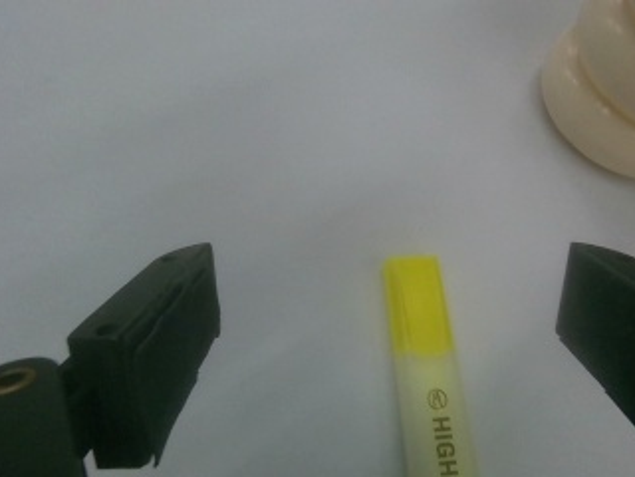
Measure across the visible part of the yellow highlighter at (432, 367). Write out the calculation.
Physical span ≈ 2.4 cm
Endpoints: (395, 372), (456, 364)
Apparent span = sqrt((456 - 395)^2 + (372 - 364)^2) = 62 px
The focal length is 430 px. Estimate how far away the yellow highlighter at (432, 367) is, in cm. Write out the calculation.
Depth = focal length * physical span / apparent span = 430 * 2.4 / 62 = 16.6 cm
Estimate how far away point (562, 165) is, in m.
0.226
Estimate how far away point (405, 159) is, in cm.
21.5
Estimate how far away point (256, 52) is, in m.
0.231
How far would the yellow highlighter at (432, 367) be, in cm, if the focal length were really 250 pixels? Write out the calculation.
Depth = focal length * physical span / apparent span = 250 * 2.4 / 62 = 9.7 cm
